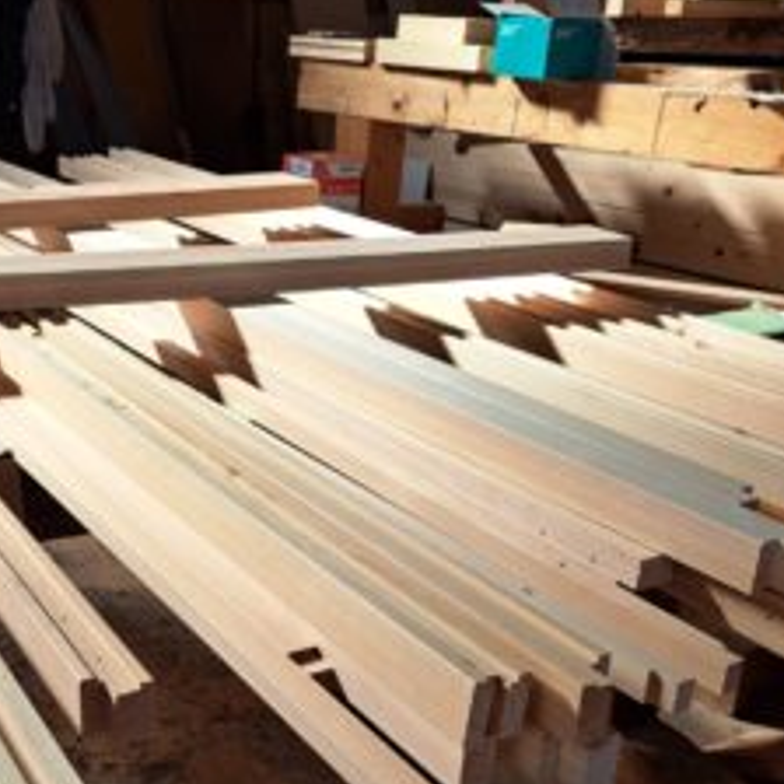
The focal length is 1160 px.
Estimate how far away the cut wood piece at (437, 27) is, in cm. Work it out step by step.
Edge pixels: (395, 27), (492, 31)
Real size ≈ 34.7 cm
Size in the image = √((492 - 395)² + (31 - 27)²) = 97 px
Depth = focal length · real size / size in the image = 1160 · 34.7 / 97 = 415.0 cm
